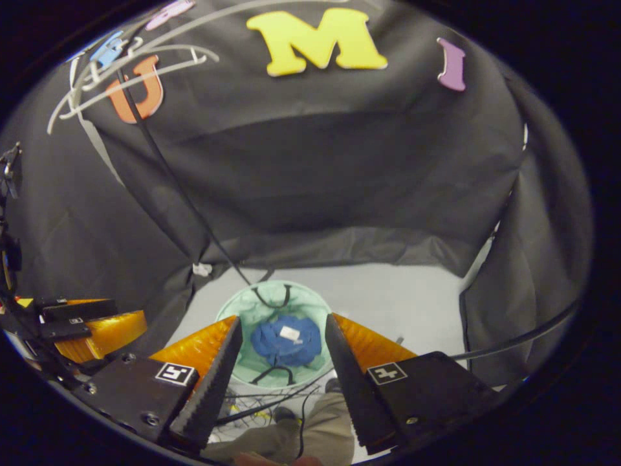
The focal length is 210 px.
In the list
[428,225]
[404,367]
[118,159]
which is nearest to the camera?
[404,367]

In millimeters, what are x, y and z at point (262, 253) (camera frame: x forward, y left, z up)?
(949, 225, -109)

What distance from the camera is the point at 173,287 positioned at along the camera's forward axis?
0.916 metres

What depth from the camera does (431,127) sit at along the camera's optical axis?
49.9 centimetres

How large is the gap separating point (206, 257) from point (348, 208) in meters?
0.753

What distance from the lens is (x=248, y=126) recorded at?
0.525 m

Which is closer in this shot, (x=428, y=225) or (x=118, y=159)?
(x=118, y=159)

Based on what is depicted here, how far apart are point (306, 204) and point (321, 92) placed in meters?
0.463

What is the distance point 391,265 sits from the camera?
85.4 centimetres

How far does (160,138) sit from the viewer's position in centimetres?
50.4

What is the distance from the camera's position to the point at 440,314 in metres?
0.662

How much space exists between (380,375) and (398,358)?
27 millimetres

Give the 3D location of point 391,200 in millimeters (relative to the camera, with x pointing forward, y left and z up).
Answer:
(761, -321, 141)

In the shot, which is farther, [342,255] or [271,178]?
[342,255]

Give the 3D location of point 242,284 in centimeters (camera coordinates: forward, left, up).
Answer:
(95.1, 33.2, -28.9)

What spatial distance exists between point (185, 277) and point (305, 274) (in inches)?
25.51

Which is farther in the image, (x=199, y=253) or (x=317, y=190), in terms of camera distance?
(x=199, y=253)

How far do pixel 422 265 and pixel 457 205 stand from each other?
1.147 ft

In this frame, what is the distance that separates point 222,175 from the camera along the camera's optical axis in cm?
66.0

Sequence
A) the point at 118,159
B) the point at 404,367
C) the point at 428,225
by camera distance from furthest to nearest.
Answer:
the point at 428,225 > the point at 118,159 > the point at 404,367

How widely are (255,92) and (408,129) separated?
469mm

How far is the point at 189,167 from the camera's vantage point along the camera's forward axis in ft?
2.027

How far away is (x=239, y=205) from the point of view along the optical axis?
0.779 m
